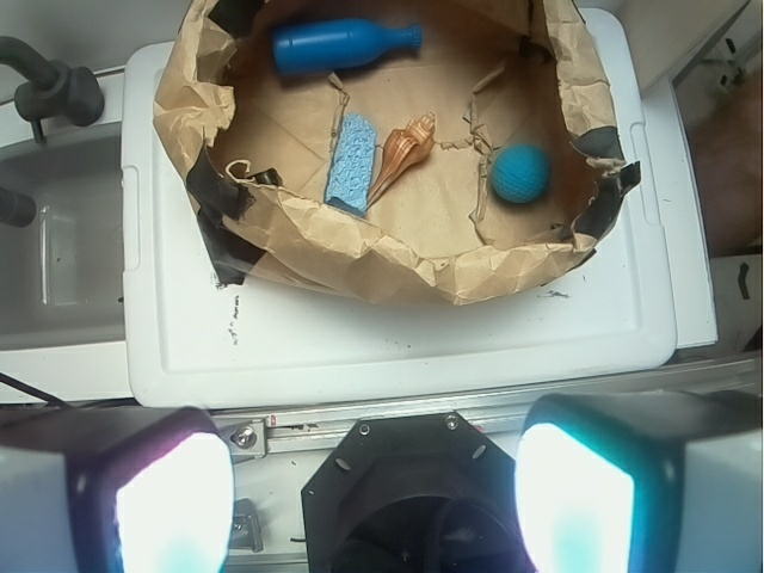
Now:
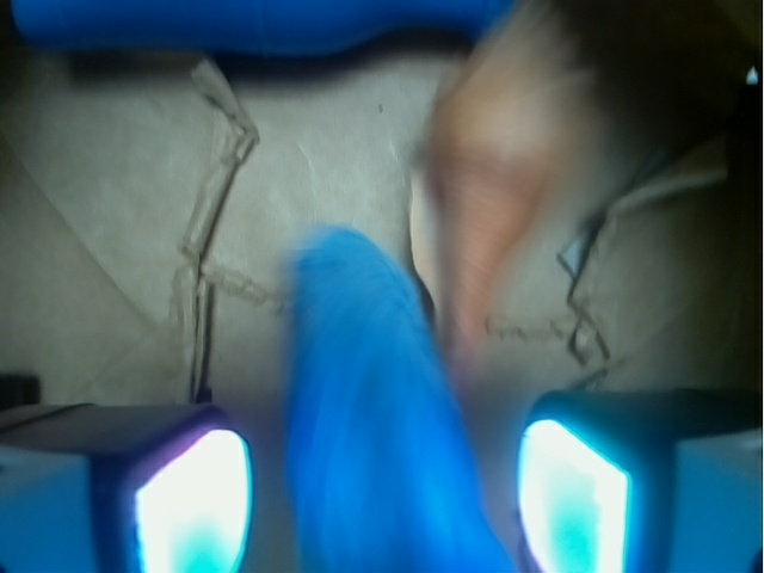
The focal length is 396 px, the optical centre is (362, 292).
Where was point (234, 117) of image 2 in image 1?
[341, 90]
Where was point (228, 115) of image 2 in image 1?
[339, 90]
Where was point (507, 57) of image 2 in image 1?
[428, 54]
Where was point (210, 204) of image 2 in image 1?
[337, 119]
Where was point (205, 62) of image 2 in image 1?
[331, 74]
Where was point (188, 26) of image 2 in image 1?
[330, 61]
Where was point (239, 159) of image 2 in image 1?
[345, 103]
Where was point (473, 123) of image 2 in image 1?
[420, 78]
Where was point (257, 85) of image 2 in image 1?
[347, 79]
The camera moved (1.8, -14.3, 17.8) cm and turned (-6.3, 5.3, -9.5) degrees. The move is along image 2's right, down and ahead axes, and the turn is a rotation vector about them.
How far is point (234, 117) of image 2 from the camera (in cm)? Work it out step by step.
Same point in image 1: (341, 90)
Lens distortion: small
Without the rotation = (341, 90) rotated by (6.3, -5.3, 9.5) degrees = (342, 27)
Parallax in x = 342 - 234 = 108 px
Pixels from centre = 342 - 362 = -20 px
Depth = (focal length * move right - pixels from centre * move ahead) / parallax = (396 * 1.8 - (-20) * 17.8) / 108 = (712.8 - (-356)) / 108 = 1068.8 / 108 = 9.9 cm
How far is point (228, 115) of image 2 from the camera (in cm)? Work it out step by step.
Same point in image 1: (339, 90)
Lens distortion: small
Without the rotation = (339, 90) rotated by (6.3, -5.3, 9.5) degrees = (339, 26)
Parallax in x = 339 - 228 = 111 px
Pixels from centre = 339 - 362 = -23 px
Depth = (focal length * move right - pixels from centre * move ahead) / parallax = (396 * 1.8 - (-23) * 17.8) / 111 = (712.8 - (-409.4)) / 111 = 1122.2 / 111 = 10.1 cm
